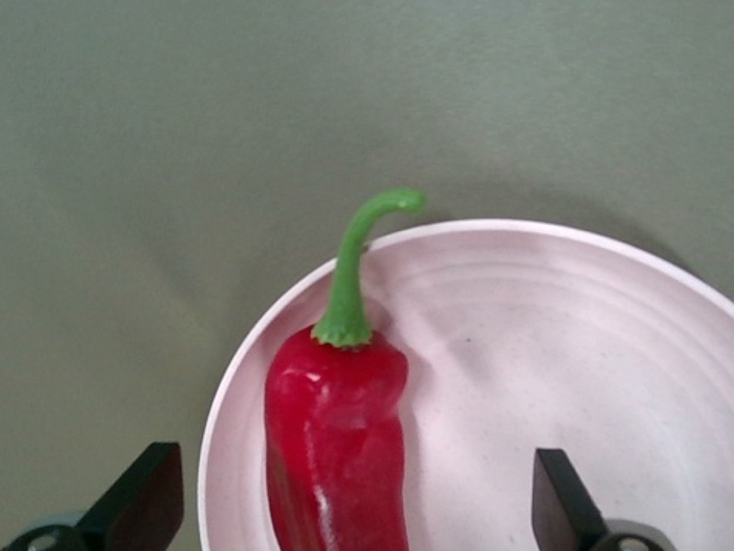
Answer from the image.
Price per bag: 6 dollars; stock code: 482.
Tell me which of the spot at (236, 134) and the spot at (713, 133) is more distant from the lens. spot at (236, 134)
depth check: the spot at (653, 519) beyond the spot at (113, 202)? Nope.
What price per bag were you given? The price per bag is 6 dollars.
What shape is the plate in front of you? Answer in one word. Round
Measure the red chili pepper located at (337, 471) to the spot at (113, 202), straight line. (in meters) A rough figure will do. 0.14
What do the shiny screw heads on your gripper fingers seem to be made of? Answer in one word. Metal
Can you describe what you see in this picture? A red pepper with a curved green stem lies on a pale pink plate on a grey-green surface, with the two dark fingers of my gripper at the bottom.
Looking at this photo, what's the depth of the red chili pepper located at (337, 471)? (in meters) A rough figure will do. 0.17
